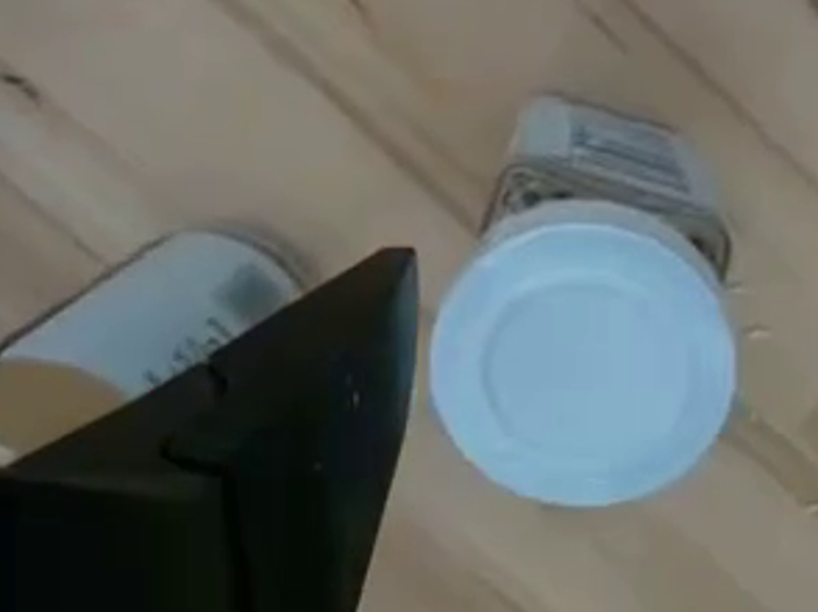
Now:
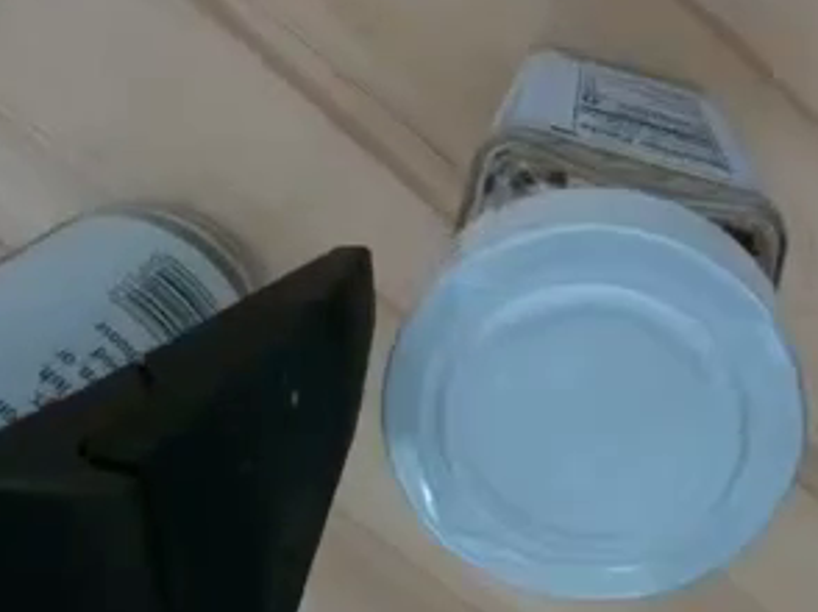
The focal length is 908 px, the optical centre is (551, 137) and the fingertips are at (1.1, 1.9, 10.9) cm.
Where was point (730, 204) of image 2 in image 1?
[691, 218]
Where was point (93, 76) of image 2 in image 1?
[184, 112]
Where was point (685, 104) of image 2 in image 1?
[657, 141]
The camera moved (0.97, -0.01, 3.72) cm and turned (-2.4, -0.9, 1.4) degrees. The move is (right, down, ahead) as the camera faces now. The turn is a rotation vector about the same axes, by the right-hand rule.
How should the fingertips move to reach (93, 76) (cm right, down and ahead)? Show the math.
Same point in image 1: (184, 112)
Lens distortion: small
With the camera's turn undone = (184, 112) rotated by (2.4, 0.9, -1.4) degrees = (199, 83)
Disparity in x = 199 - 93 = 106 px
Pixels from centre = 199 - 551 = -352 px
Depth = (focal length × move right - pixels from centre × move ahead) / disparity = (908 × 0.97 - (-352) × 3.72) / 106 = (880.76 - (-1309.44)) / 106 = 2190.2 / 106 = 20.7 cm
Right of the camera = (x - centre x) × depth / focal length = (93 - 551) × 20.7 / 908 = -10.4 cm
Down from the camera = (y - centre y) × depth / focal length = (76 - 137) × 20.7 / 908 = -1.4 cm
Offset = (right, down, depth) - fingertips = (-10.4, -1.4, 20.7) - (1.1, 1.9, 10.9) = (-11.5, -3.3, 9.8) cm
Between the fingers? no
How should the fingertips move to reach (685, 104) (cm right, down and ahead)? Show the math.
Same point in image 1: (657, 141)
Lens distortion: too large to triangulate
Estimated depth ≈ 17.1 cm
Right of the camera = (x - centre x) × depth / focal length = (685 - 551) × 17.1 / 908 = 2.5 cm
Down from the camera = (y - centre y) × depth / focal length = (104 - 137) × 17.1 / 908 = -0.6 cm
Offset = (right, down, depth) - fingertips = (2.5, -0.6, 17.1) - (1.1, 1.9, 10.9) = (1.4, -2.5, 6.2) cm
Between the fingers? no
